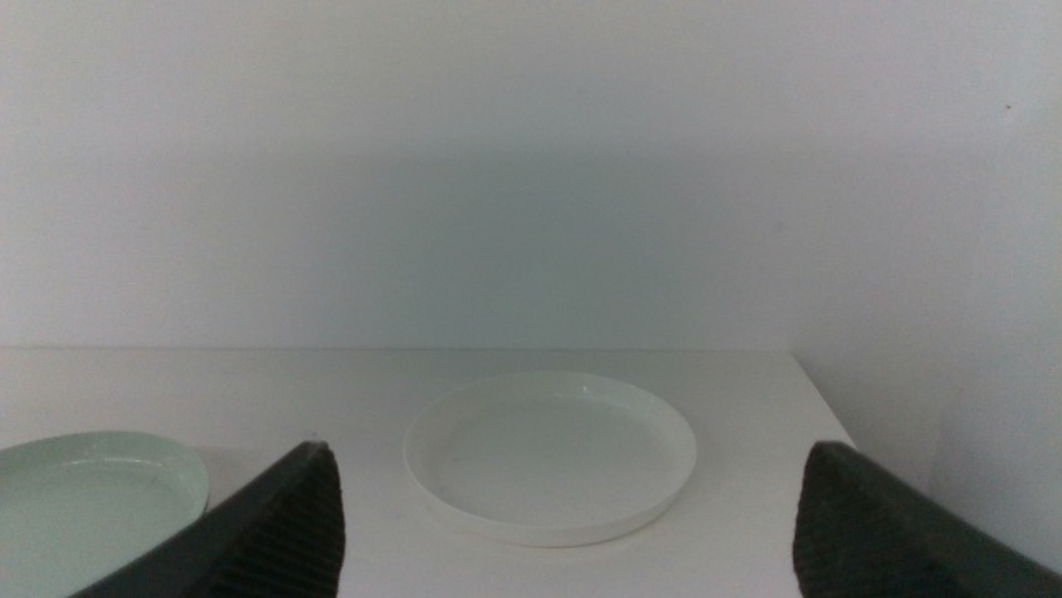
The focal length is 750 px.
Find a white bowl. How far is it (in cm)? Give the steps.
Pixel: (551, 455)
Edges: (405, 460), (696, 460)
Size in the image = 696 - 405 = 291 px
Physical size ~ 18.4 cm
Depth = focal length * physical size / size in the image = 750 * 18.4 / 291 = 47.4 cm
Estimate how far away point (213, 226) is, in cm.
62.8
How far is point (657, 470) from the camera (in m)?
0.48
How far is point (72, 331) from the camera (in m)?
0.67
